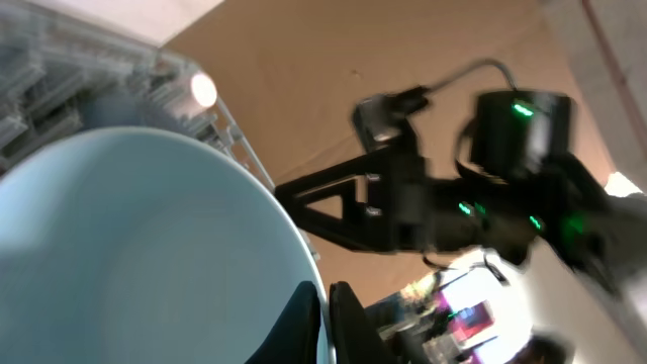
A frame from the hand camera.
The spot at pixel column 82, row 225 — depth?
11.1 cm.

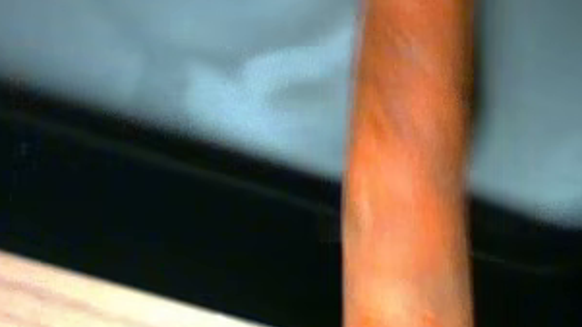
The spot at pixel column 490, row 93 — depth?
15.3 cm.

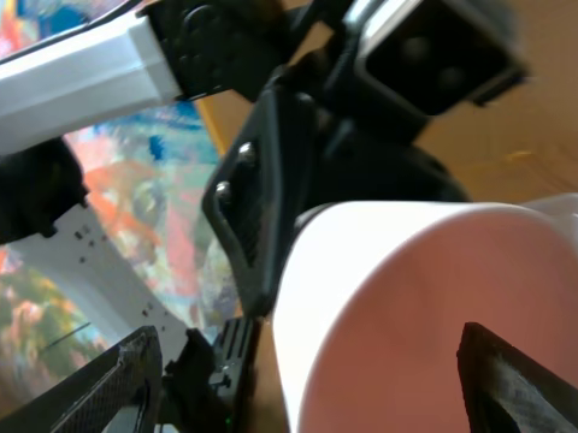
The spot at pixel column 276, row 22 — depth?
21.9 cm.

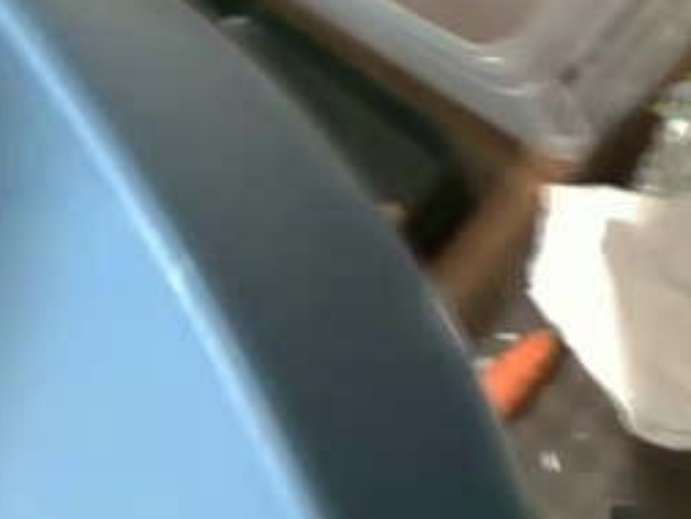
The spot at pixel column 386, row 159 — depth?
46.9 cm.

